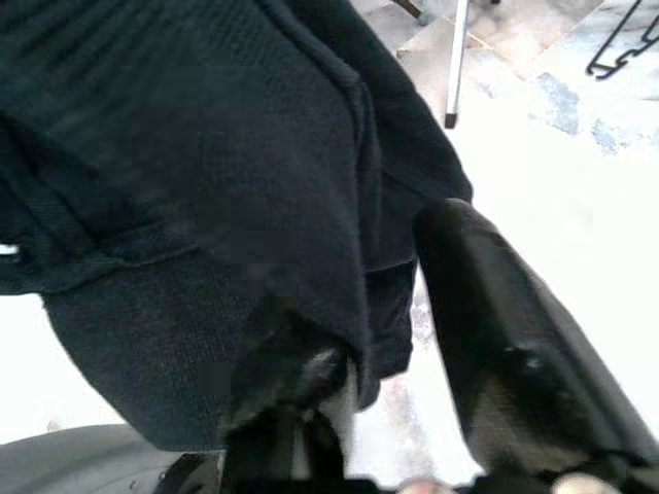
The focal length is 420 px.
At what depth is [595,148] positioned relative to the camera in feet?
2.614

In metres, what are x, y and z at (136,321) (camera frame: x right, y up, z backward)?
(-0.046, -0.019, -0.099)

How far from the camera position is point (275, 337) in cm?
6.3

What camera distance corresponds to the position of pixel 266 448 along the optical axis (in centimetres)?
6.5

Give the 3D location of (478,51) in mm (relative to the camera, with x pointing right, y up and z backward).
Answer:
(352, 451, -996)

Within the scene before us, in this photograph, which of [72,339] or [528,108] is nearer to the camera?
[72,339]

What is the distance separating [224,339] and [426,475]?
2.099 ft

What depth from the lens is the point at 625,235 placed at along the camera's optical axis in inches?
27.84

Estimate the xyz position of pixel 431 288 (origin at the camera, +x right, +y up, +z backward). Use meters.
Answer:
(0.019, -0.009, -0.077)

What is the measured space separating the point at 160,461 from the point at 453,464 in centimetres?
43.2

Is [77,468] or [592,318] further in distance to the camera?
[592,318]

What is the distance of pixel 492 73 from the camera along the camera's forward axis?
3.115ft

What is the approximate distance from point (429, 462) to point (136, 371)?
63.8cm

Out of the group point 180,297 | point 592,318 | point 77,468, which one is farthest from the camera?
point 592,318

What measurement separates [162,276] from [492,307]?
2.84 inches

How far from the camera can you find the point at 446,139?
0.423ft

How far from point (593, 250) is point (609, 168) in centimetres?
17.7

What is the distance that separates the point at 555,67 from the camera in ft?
2.994

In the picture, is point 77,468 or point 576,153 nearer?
point 77,468

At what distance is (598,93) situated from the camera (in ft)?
2.796

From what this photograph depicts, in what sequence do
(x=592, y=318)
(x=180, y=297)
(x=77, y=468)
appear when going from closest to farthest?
(x=180, y=297)
(x=77, y=468)
(x=592, y=318)

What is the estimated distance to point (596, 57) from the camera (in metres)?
0.896

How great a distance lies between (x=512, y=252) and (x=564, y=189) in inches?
32.16
